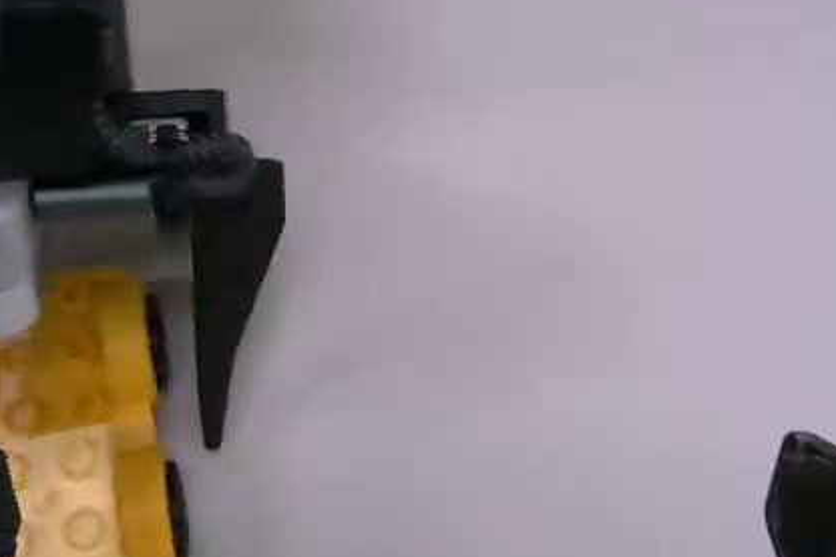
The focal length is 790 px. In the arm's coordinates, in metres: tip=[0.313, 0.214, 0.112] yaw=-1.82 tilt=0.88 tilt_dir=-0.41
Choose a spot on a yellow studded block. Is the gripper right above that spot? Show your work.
Yellow studded block: at (63, 395)
Going straight down, the gripper lands at: (294, 513)
Error right in the image ~ -0.062 m
Error up in the image ~ 0.026 m
Image right, in the arm's axes = (cos(yaw), sin(yaw)) = (cos(-1.82), sin(-1.82)) = (-0.247, -0.969)
Image up, in the arm's axes = (-sin(yaw), cos(yaw)) = (0.969, -0.247)
Move = error right * image right + error up * image up = -0.062 * (-0.247, -0.969) + 0.026 * (0.969, -0.247) = (0.041, 0.054) m
New position = tip + move = (0.313, 0.214) + (0.041, 0.054) = (0.354, 0.268) m
Distance to move = sqrt(0.041**2 + 0.054**2) = 0.068 m
Lined up (within 0.02 m)? 0.068 >= 0.02, so no
